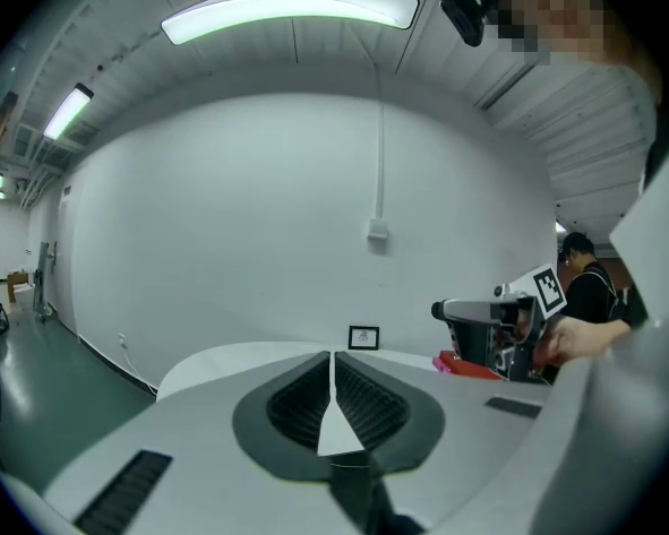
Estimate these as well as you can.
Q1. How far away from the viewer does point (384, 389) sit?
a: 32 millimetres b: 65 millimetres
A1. b

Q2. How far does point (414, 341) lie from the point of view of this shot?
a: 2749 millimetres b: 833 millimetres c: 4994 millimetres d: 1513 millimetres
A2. b

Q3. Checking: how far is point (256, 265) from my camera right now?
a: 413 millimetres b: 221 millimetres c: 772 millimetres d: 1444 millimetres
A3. c

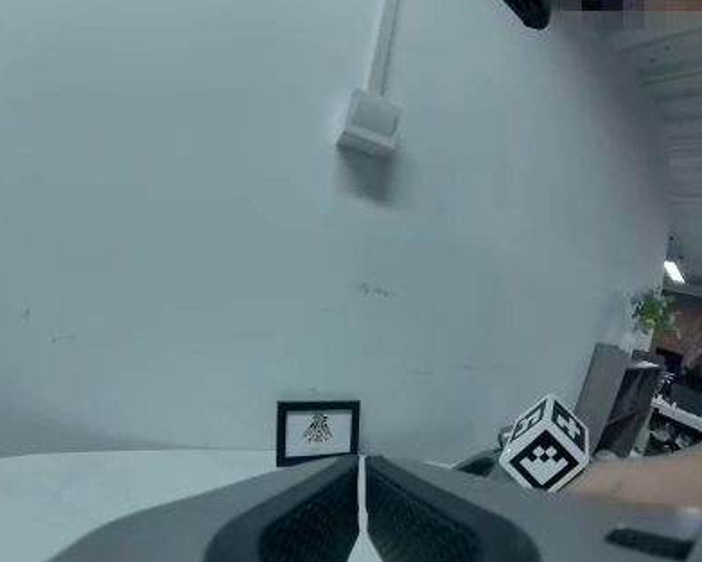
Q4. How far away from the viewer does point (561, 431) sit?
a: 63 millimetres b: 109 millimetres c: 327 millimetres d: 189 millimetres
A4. d

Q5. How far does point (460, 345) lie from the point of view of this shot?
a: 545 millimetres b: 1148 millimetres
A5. a

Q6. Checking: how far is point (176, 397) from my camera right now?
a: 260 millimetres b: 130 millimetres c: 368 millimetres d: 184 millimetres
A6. c

